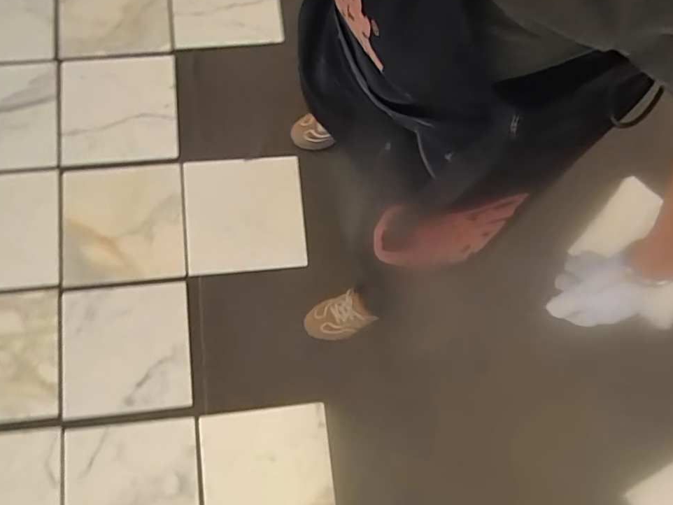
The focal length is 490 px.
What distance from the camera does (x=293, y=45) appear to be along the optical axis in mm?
1455

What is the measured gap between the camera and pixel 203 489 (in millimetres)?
1131

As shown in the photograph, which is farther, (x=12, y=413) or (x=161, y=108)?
(x=161, y=108)

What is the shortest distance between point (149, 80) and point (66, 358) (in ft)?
2.687

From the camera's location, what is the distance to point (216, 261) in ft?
4.311

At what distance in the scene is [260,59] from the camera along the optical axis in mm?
1448

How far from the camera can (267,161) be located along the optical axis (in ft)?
4.579

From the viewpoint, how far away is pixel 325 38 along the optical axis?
0.714 meters

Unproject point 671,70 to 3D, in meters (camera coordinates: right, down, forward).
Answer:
(0.153, -0.083, 0.235)

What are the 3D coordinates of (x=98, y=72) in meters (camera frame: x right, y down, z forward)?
(-0.701, -0.525, 1.439)

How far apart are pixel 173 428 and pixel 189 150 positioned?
762mm

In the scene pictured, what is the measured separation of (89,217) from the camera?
1.326 meters

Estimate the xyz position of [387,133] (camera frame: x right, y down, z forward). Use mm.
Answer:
(79, -189, 796)

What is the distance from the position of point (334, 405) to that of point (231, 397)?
0.268 metres

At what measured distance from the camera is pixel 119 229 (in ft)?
4.295

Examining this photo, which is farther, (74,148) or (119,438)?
(74,148)

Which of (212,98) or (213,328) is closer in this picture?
(213,328)

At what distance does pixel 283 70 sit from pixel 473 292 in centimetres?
91.6

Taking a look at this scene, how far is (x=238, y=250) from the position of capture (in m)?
1.330

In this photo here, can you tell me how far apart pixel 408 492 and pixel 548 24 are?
152.3cm

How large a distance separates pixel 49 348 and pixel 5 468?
0.295 metres
